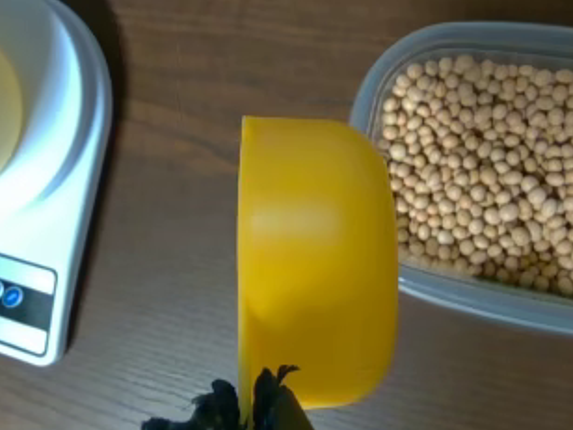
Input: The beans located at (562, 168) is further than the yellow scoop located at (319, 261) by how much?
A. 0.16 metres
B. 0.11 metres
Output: A.
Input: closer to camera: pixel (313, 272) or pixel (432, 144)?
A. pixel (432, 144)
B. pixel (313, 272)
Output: B.
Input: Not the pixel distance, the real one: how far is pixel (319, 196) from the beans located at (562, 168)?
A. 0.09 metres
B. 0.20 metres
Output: B.
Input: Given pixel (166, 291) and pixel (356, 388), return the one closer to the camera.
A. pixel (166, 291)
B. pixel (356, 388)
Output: B.
